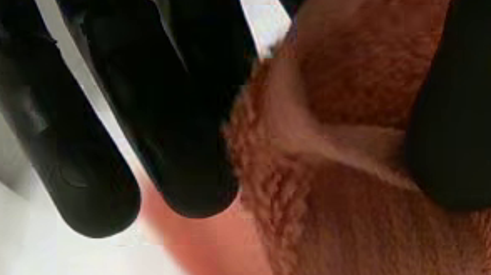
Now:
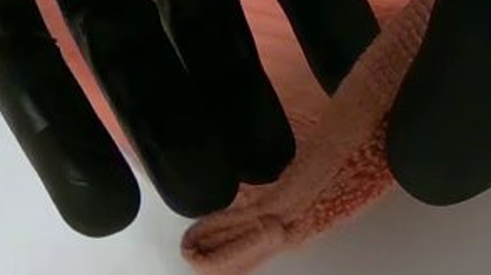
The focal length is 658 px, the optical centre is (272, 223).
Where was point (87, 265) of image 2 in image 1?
out of view
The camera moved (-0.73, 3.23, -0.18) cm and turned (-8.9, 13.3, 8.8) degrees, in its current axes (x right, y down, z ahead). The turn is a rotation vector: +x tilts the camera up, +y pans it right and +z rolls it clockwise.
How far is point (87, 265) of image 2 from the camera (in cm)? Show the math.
In image 1: out of view, so can't triangulate
Estimated depth ≈ 26.1 cm
